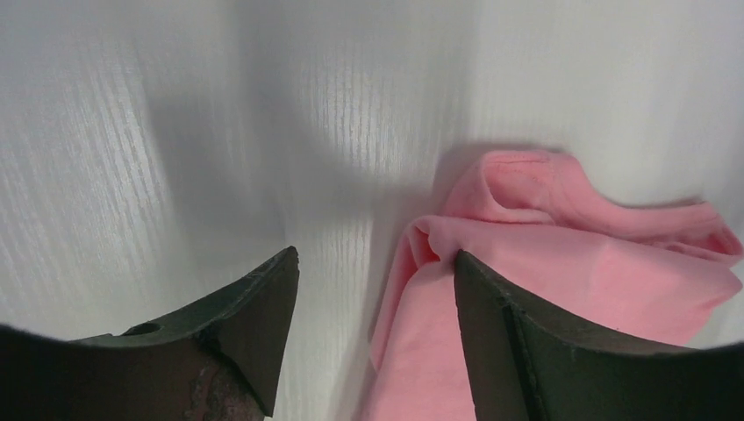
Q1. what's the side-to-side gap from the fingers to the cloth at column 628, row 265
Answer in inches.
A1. Right 5.3in

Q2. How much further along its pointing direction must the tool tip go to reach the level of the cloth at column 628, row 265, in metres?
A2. 0.024m

